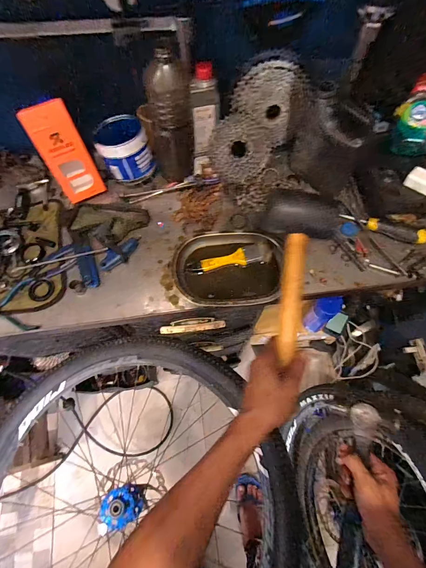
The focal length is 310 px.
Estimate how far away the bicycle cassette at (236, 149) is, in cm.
64.8
